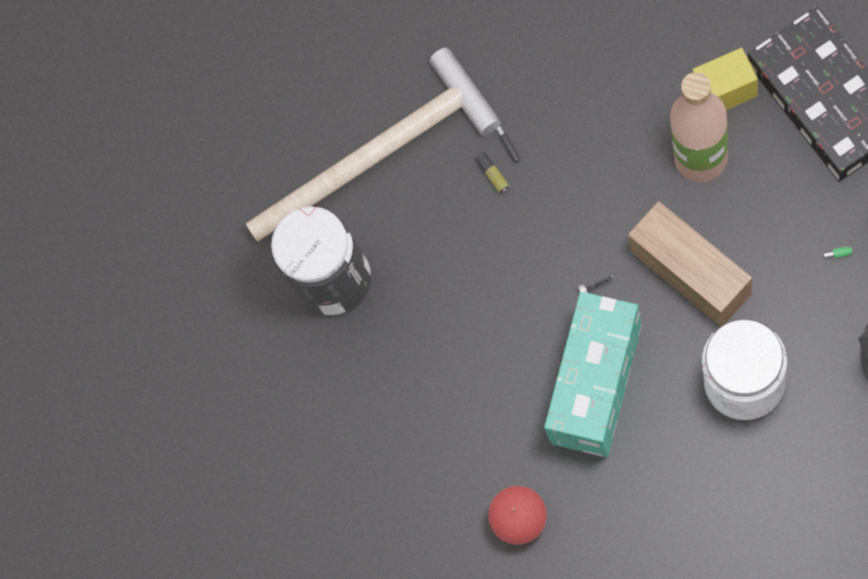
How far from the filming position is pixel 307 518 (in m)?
2.47

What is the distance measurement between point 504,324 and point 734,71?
38.1cm

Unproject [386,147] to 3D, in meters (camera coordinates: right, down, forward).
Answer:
(-0.054, -0.163, 2.551)

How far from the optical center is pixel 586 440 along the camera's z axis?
7.796 ft

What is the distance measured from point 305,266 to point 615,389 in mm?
357

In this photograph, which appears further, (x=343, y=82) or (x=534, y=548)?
(x=343, y=82)

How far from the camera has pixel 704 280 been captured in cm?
241.1

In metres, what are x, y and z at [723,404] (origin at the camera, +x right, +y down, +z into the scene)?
(0.311, 0.124, 2.387)

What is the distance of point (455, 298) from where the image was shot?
251.7 centimetres

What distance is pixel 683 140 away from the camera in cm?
239.2

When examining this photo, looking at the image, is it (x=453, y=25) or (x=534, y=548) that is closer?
(x=534, y=548)

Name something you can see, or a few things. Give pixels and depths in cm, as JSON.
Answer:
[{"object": "battery", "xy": [492, 172], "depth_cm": 253.5}, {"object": "box", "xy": [818, 89], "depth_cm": 248.1}]

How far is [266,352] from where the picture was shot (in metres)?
2.53

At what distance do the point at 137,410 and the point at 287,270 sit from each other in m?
0.28

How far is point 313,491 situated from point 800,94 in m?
0.70

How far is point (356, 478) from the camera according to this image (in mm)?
2478

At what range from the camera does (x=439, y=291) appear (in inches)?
99.28
